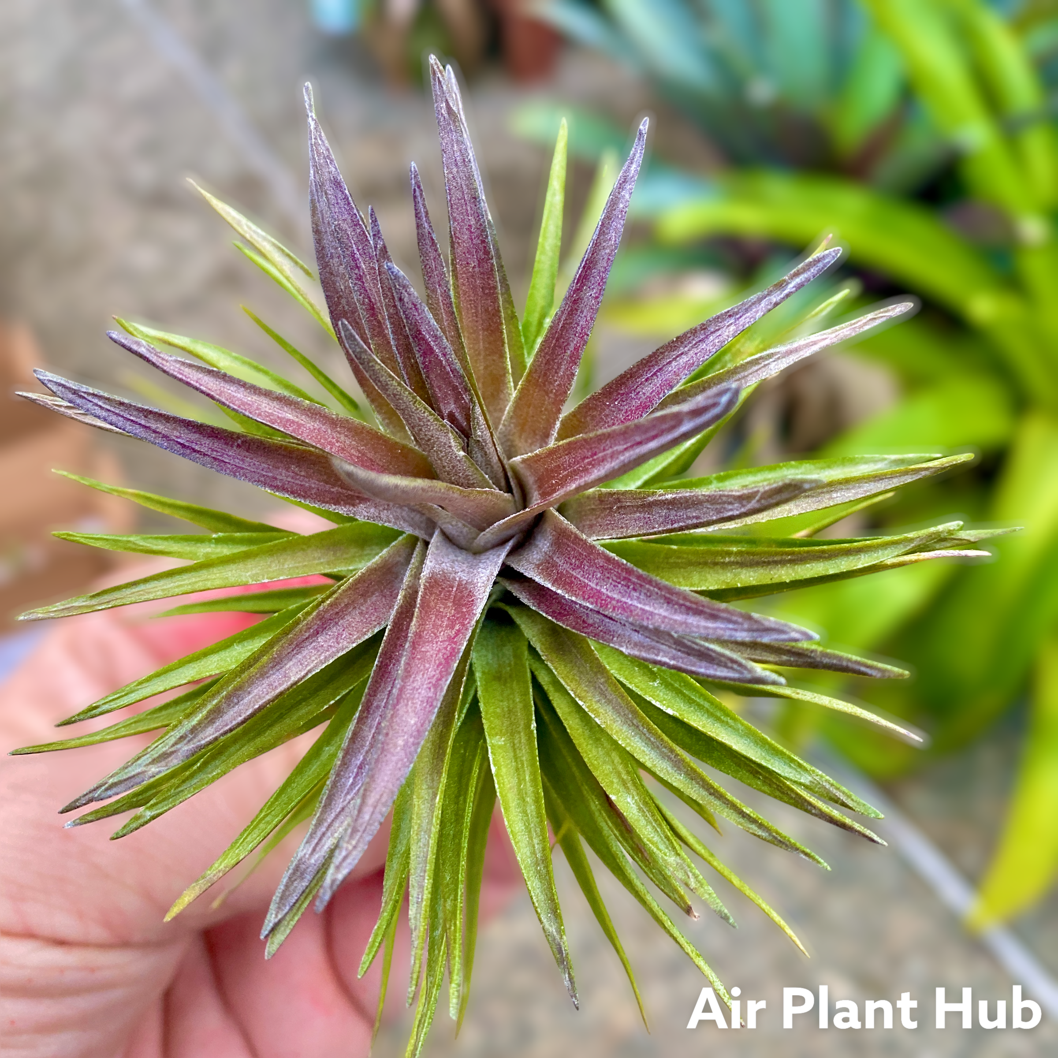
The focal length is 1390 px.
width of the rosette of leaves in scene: 12 centimetres
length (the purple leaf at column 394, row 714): 5 centimetres
